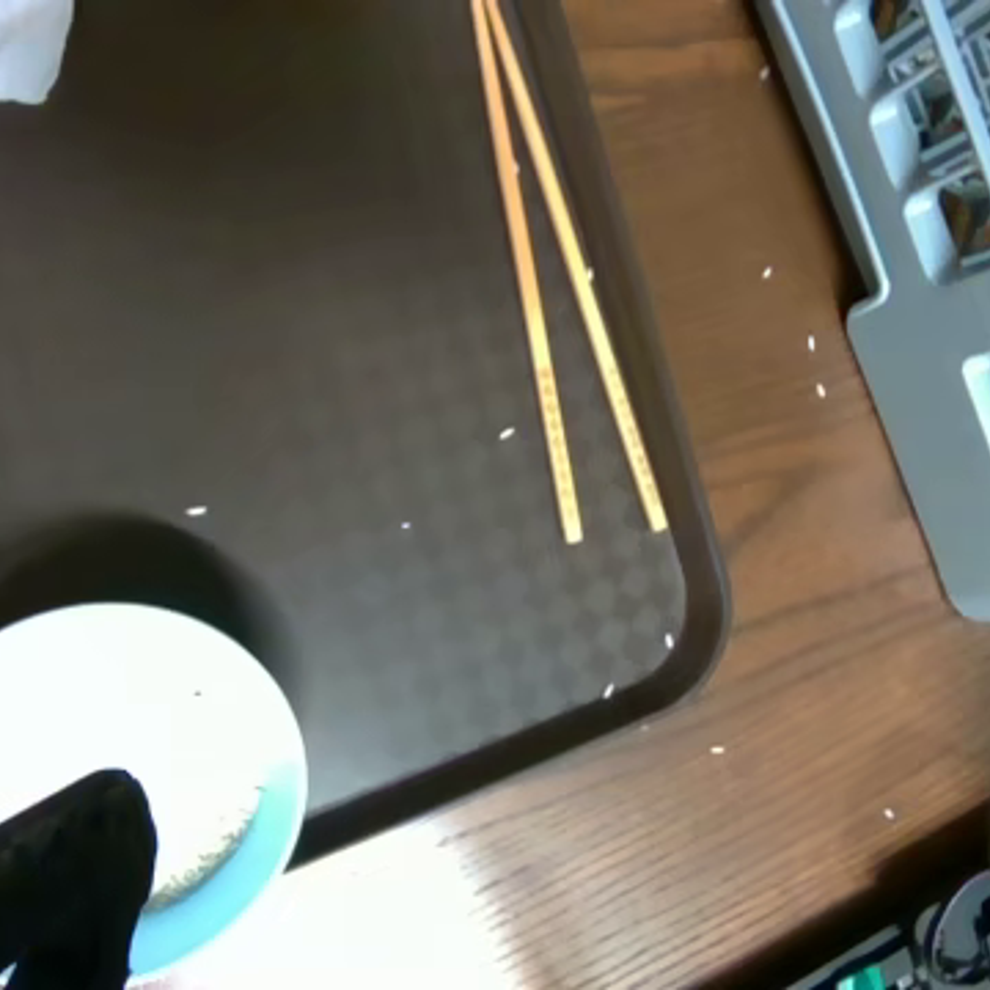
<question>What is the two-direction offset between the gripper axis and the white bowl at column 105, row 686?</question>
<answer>Left by 16.0 centimeters, down by 12.1 centimeters.</answer>
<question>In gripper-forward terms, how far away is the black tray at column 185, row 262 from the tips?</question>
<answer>About 26.0 centimeters.</answer>
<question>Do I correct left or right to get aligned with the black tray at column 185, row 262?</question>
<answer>Left.</answer>
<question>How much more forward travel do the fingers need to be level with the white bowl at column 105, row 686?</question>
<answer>About 17.4 centimeters.</answer>
